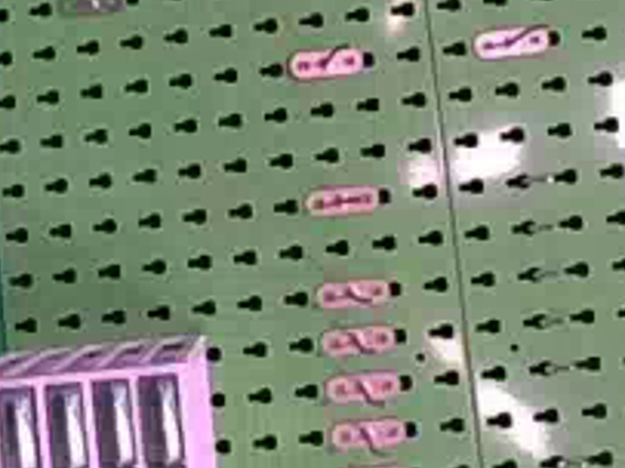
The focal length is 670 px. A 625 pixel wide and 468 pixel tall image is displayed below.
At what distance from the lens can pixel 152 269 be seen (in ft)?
2.36

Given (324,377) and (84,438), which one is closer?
(84,438)

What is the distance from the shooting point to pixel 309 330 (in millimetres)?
723

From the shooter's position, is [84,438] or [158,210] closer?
[84,438]

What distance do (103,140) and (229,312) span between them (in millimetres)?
238

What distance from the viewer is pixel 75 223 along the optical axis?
0.70 m

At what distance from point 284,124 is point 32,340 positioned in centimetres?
36.3

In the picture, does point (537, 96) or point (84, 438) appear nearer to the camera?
point (84, 438)

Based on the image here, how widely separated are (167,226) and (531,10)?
0.46 meters

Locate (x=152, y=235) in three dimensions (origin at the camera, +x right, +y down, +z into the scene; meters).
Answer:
(-0.175, 0.001, 0.709)

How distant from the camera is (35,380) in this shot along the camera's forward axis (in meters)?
0.56

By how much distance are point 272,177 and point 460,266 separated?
0.22 metres

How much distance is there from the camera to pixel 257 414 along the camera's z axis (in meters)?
0.72

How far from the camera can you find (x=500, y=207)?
73.3 centimetres

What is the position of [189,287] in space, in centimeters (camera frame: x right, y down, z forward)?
(-13.5, 5.8, 71.4)

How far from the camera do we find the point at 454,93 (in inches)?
28.82

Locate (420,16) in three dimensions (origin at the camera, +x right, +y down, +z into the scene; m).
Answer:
(0.115, -0.236, 0.722)

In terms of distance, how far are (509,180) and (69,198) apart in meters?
0.48

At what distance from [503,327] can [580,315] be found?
3.49 inches

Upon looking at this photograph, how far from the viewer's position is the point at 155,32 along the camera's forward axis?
0.70 metres

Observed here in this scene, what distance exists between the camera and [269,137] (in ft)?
2.35
